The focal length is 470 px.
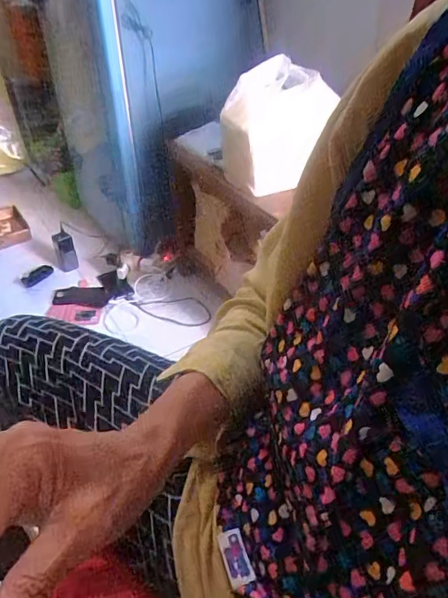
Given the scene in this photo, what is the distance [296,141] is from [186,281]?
0.62 m

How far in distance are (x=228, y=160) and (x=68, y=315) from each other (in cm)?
74.6

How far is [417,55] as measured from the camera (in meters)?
0.22

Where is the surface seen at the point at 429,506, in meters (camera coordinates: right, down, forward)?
(0.080, 0.080, 0.184)

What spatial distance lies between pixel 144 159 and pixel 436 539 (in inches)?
61.72

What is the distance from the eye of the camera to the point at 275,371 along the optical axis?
0.956 ft

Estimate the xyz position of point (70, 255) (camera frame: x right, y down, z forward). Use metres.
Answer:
(-0.535, -0.152, 1.651)

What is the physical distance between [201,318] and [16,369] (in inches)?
39.16

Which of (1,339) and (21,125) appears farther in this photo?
(21,125)

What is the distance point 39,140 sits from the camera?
2.07 meters

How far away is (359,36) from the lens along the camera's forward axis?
3.794ft

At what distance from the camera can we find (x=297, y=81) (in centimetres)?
104.0

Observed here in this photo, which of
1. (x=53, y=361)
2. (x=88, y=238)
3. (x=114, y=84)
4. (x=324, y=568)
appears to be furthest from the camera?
(x=88, y=238)

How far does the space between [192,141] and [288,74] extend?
0.36 m

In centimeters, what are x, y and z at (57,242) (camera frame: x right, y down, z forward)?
(-56.6, -19.1, 160.9)

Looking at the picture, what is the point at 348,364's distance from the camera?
24.4cm

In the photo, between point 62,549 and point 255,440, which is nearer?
point 62,549

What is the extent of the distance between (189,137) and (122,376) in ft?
3.18

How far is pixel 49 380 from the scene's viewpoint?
0.48 metres

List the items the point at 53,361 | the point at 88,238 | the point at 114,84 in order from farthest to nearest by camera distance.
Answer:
the point at 88,238 → the point at 114,84 → the point at 53,361

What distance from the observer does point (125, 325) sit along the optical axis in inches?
56.97

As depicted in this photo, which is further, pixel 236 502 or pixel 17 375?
pixel 17 375

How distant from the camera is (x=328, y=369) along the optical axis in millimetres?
252
